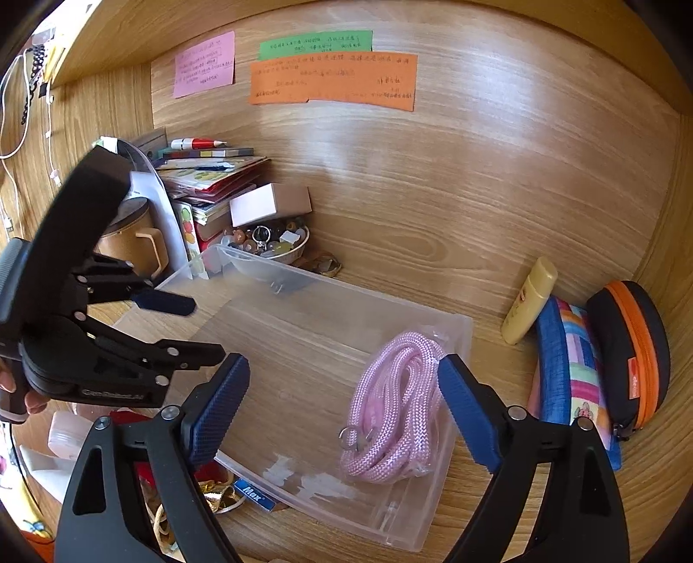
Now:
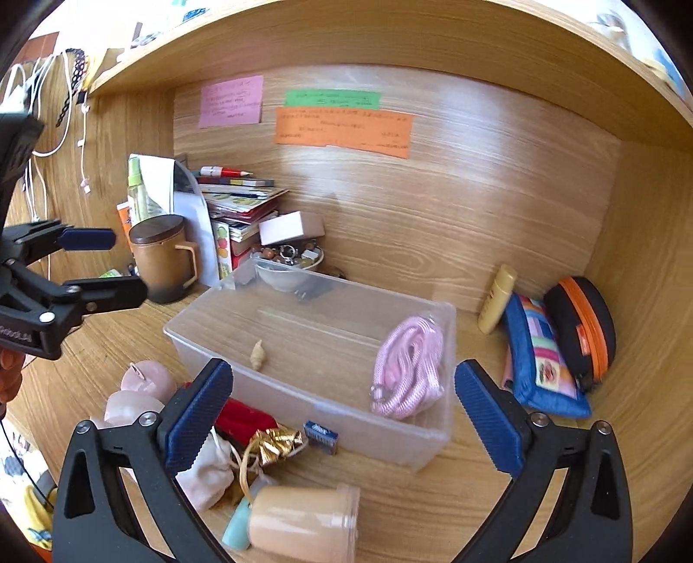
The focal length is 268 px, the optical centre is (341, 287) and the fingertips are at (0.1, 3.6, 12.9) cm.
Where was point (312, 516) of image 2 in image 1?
out of view
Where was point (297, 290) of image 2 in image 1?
[273, 281]
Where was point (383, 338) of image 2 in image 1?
[371, 357]
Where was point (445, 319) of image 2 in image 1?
[456, 336]
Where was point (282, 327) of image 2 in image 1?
[250, 329]
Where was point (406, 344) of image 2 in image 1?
[398, 372]
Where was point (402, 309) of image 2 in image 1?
[397, 317]
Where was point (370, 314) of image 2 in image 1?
[359, 319]
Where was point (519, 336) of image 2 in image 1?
[553, 359]
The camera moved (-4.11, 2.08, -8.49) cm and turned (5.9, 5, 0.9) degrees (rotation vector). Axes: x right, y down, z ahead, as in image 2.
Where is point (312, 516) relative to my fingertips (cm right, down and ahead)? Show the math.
Match in image 1: out of view, so can't triangulate
Estimated depth ~ 11.7 cm
Right of the camera ~ -1.8 cm
Down from the camera ~ 13.8 cm
Offset = (right, down, depth) - fingertips = (-1.8, 13.8, 11.7) - (0.1, 3.6, 12.9) = (-1.9, 10.2, -1.2) cm
Would the fingertips close on that exact spot? no
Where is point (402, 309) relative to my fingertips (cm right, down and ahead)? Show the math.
Match in image 1: (397, 317)
Lens distortion: small
Corrected for the turn = (397, 317) rotated by (-5.9, -5, -0.9) degrees = (374, 344)
Shift in y = 344 - 309 = 35 px
Pixels from centre = 344 - 287 = 57 px
Depth = (focal length * move down - pixels from centre * move ahead) / shift = (268 * 2.08 - 57 * (-8.49)) / 35 = (557.44 - (-483.93)) / 35 = 1041.37 / 35 = 29.8 cm
Right of the camera = (x - centre x) * depth / focal length = (402 - 341) * 29.8 / 268 = 6.8 cm
Down from the camera = (y - centre y) * depth / focal length = (309 - 287) * 29.8 / 268 = 2.4 cm
Offset = (right, down, depth) - fingertips = (6.8, 2.4, 29.8) - (0.1, 3.6, 12.9) = (6.7, -1.2, 16.9) cm
Would the fingertips close on that exact spot? no
